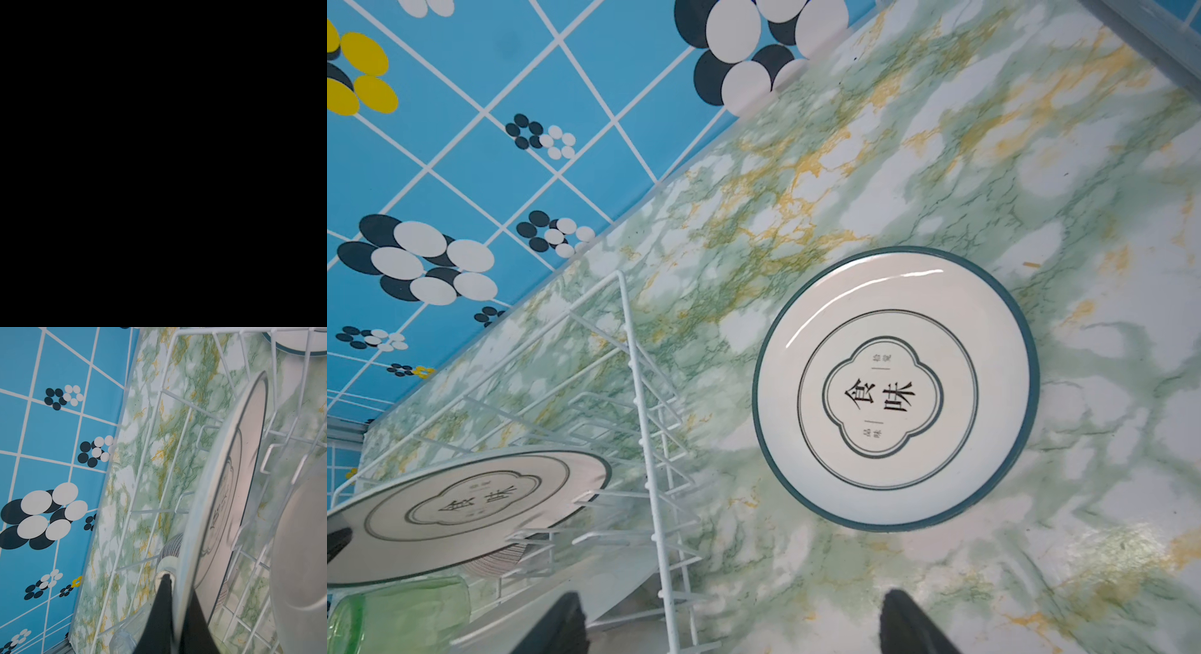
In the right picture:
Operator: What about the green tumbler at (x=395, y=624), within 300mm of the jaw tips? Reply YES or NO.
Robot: NO
